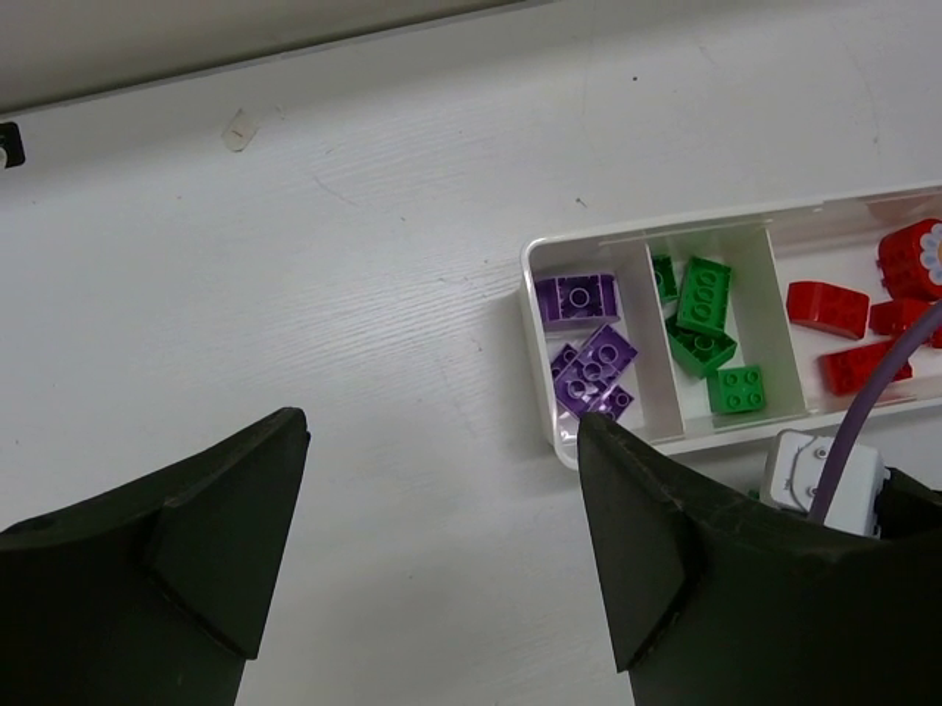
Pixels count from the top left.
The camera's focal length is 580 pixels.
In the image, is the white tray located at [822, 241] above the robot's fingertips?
Yes.

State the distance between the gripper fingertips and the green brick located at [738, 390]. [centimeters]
Around 34.1 cm to the green brick located at [738, 390].

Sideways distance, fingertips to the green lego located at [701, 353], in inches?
Something like 7.0 in right.

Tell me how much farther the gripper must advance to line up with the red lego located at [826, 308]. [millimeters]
226 mm along the approach axis.

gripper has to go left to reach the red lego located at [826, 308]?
No

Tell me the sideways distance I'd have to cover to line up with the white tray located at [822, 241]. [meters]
From here, 0.296 m right.

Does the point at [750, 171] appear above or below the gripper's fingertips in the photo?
In the photo, the point at [750, 171] is above the gripper's fingertips.

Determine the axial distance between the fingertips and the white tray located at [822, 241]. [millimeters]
That'd be 286 mm.

